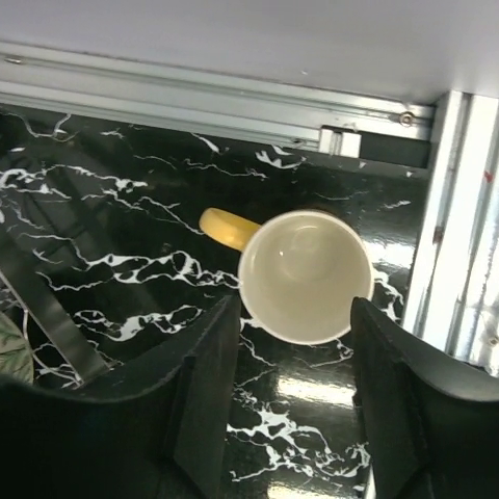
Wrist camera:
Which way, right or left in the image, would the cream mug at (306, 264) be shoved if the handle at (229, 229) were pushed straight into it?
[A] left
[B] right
B
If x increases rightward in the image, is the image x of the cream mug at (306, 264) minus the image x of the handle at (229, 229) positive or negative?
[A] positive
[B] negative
A
